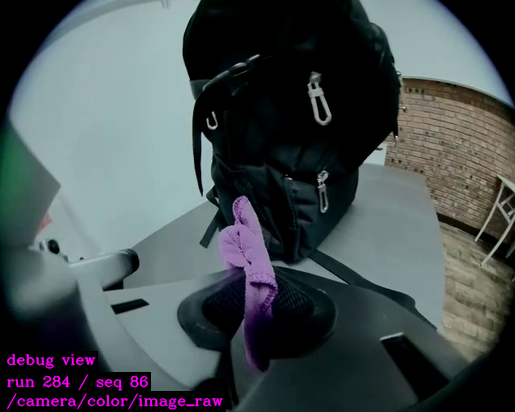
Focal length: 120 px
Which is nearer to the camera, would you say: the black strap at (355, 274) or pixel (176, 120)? black strap at (355, 274)
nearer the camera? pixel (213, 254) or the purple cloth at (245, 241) purple cloth at (245, 241)
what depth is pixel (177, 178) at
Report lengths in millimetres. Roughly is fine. 472
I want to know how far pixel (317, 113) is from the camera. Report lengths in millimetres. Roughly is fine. 86
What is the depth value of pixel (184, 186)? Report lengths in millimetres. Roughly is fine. 500
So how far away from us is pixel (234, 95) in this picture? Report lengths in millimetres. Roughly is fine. 91
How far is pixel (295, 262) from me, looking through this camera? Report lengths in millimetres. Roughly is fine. 204
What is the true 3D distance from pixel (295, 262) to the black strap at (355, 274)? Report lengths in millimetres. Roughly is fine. 107
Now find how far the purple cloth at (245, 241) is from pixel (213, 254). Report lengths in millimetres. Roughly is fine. 227
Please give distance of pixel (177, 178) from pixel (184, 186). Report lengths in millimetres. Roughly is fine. 49
